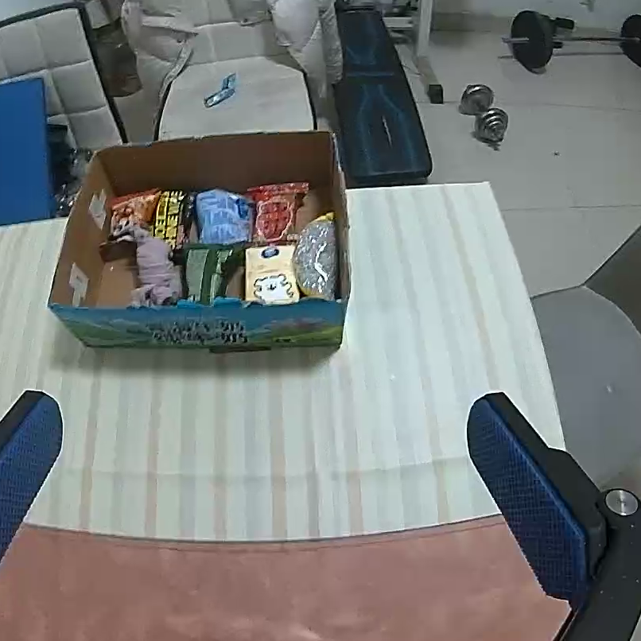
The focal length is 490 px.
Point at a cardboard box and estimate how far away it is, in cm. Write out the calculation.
Position in the image: (91, 291)
Edge pixels: (61, 248), (347, 237)
Size in pixels = sqrt((347 - 61)^2 + (248 - 237)^2) = 286 px
Real size ≈ 34.7 cm
Depth = focal length * real size / size in pixels = 490 * 34.7 / 286 = 59.5 cm
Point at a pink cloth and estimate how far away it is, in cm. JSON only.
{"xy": [414, 628], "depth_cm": 37.3}
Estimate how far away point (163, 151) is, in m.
0.646
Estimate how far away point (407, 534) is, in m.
0.433
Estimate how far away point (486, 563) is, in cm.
40.0
